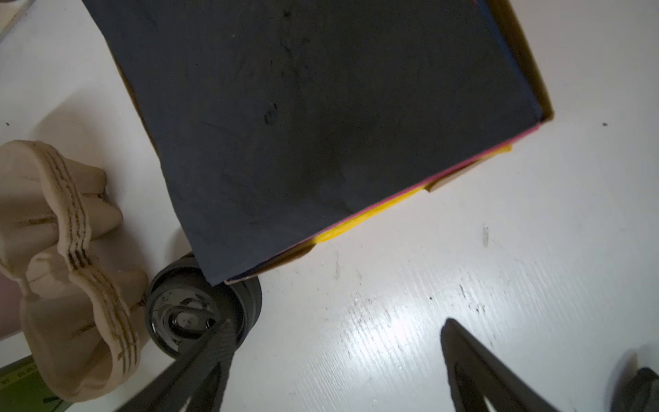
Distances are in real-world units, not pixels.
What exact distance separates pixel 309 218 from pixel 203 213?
68 millimetres

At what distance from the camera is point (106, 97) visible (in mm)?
229

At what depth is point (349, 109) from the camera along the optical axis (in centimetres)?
12.5

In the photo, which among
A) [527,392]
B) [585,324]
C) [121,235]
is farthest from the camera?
[121,235]

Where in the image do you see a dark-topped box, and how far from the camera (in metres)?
(321, 124), 0.130 metres

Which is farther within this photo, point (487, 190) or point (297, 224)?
point (487, 190)

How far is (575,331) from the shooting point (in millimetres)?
164

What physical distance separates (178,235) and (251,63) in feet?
0.581

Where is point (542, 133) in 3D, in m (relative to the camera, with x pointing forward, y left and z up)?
(0.157, -0.139, 0.043)

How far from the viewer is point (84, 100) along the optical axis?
235mm

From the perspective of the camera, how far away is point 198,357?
69mm

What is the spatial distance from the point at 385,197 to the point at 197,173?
117 mm

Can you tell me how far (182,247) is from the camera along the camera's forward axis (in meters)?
0.227

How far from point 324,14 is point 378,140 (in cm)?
6.8

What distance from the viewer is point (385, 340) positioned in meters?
0.194

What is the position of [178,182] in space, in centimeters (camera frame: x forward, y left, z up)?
(14.8, 10.2, 1.1)

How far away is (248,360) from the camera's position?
22.5 cm

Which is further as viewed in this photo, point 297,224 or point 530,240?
point 530,240
